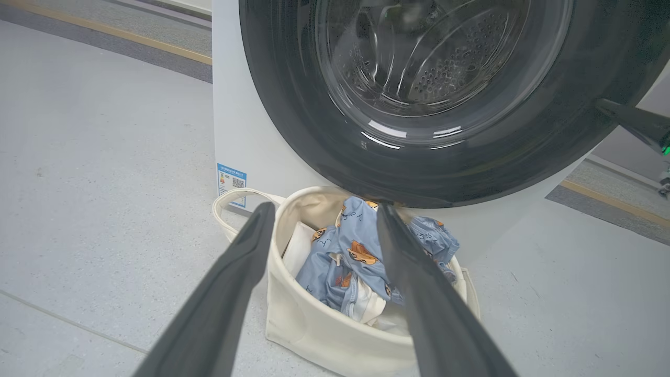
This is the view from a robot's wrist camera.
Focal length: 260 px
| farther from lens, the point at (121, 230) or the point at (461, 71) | the point at (121, 230) |
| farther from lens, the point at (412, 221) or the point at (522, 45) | the point at (412, 221) |
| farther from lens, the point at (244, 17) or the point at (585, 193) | the point at (585, 193) |
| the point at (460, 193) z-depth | 417 mm |
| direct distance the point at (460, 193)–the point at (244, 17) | 410 mm |
